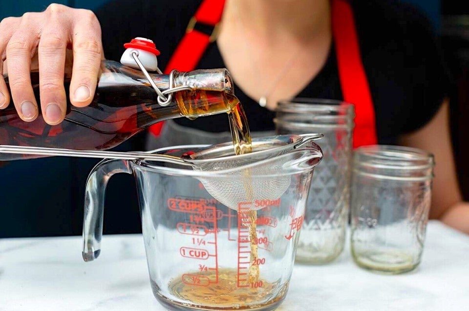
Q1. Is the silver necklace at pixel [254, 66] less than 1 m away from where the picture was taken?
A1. Yes.

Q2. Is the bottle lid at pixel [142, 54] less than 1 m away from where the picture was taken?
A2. Yes.

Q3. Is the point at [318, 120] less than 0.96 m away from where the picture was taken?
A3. Yes.

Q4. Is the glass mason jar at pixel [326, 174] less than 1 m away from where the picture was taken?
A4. Yes.

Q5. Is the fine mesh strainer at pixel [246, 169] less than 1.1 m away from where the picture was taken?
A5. Yes.

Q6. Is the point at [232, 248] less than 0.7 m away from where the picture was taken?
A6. Yes.

